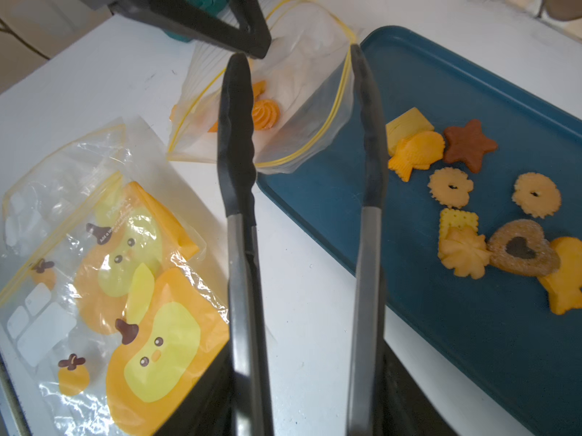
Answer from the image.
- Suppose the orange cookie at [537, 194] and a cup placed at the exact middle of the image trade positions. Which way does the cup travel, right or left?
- Right
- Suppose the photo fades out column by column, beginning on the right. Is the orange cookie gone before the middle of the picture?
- Yes
